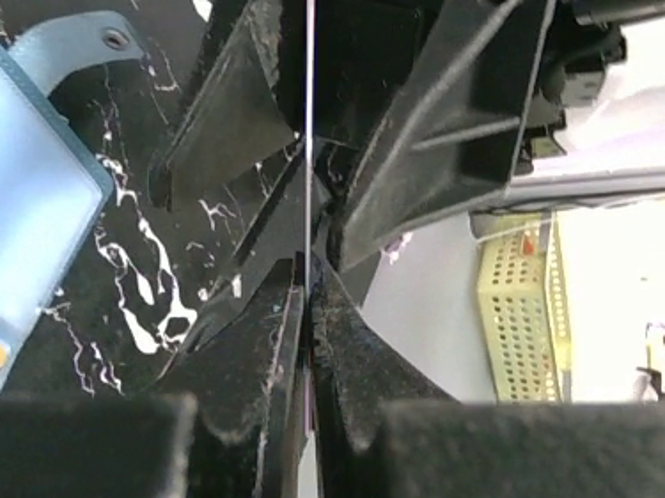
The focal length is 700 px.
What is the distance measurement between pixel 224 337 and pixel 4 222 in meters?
0.146

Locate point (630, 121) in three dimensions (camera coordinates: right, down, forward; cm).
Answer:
(18.6, -8.0, 43.1)

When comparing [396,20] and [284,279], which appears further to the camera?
[396,20]

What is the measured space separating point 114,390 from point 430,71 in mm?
179

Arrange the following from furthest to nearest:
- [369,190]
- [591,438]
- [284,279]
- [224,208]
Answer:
1. [224,208]
2. [369,190]
3. [284,279]
4. [591,438]

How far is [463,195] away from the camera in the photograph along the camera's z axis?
0.204 m

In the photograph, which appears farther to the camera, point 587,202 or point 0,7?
point 587,202

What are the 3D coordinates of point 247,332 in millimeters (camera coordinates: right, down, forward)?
(-13, 12, 104)

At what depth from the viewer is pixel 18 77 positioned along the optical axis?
0.224 m

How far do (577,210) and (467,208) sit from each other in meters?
0.688

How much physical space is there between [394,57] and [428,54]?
47 millimetres

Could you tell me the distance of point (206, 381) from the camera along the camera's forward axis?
0.085 meters

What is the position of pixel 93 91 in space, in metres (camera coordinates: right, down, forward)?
(-0.094, -0.062, 0.267)

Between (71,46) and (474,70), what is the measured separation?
0.140 metres

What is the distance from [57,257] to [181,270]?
85 mm

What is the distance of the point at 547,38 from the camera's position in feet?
1.006

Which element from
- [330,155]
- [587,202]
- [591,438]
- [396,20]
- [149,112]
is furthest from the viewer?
[587,202]

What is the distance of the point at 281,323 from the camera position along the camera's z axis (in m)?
0.107

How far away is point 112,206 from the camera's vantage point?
27.7 cm

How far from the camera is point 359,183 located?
0.161m

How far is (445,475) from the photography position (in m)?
0.033

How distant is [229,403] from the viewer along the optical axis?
0.255 ft

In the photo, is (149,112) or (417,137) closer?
(417,137)
